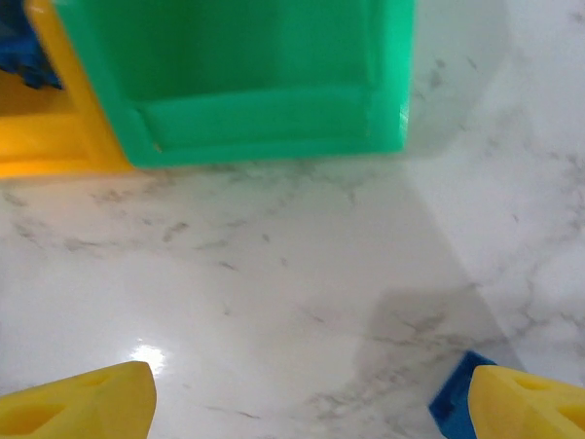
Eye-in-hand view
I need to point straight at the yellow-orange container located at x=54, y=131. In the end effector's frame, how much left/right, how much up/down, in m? You'd move 0.112m to the left and 0.045m up.
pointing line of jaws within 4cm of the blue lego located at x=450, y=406 No
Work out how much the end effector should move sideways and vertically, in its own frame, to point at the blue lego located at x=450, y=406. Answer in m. It's 0.057m to the right and 0.057m down.
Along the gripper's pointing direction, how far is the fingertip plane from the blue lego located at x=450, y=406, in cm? 4.5cm forward.
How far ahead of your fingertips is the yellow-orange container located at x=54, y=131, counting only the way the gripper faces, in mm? Roughly 96mm.
